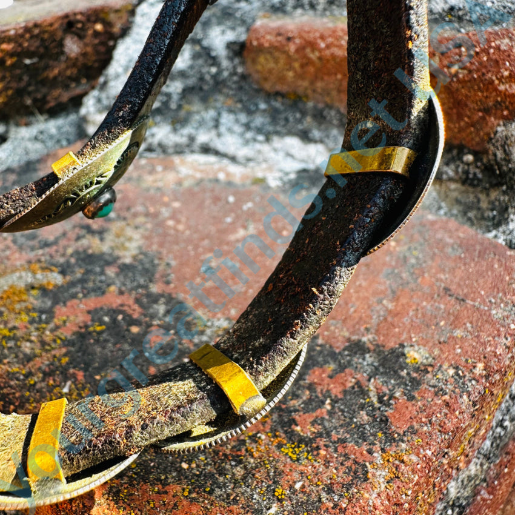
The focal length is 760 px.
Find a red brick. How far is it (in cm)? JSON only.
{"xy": [300, 57], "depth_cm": 27.2}
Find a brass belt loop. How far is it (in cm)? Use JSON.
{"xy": [372, 161], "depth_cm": 16.4}
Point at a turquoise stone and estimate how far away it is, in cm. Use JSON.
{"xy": [100, 205], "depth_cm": 17.2}
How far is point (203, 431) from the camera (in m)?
0.16
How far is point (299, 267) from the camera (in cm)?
17.0
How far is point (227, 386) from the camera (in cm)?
16.1
